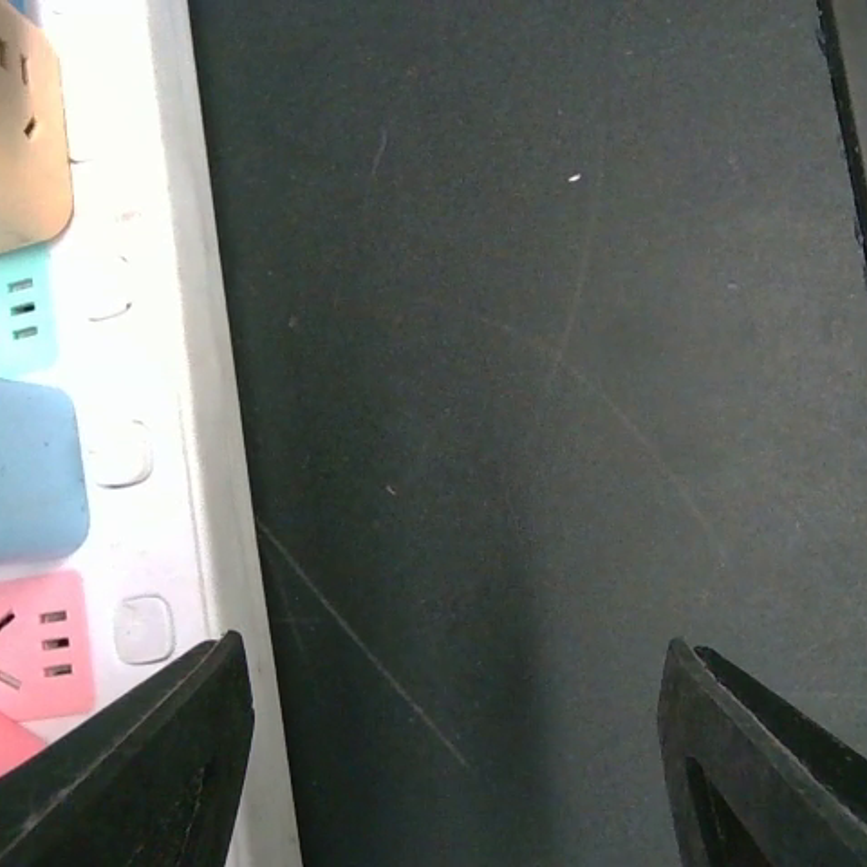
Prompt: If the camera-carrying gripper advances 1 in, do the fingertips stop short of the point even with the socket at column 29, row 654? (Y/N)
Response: Y

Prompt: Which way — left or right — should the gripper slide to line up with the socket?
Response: Left

